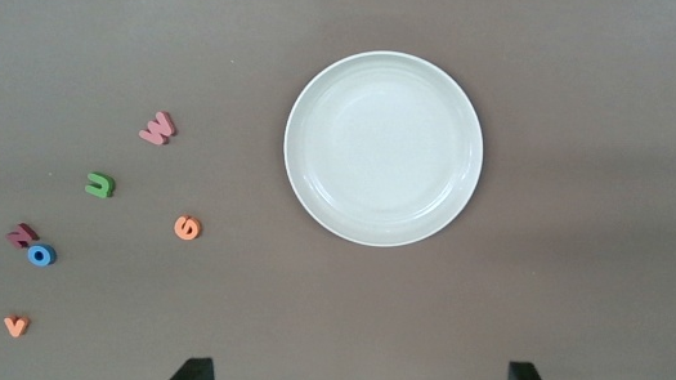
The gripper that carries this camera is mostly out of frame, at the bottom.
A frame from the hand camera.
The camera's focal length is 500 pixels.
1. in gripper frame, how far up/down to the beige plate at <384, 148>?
up by 6.2 cm
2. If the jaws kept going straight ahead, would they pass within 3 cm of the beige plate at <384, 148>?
no
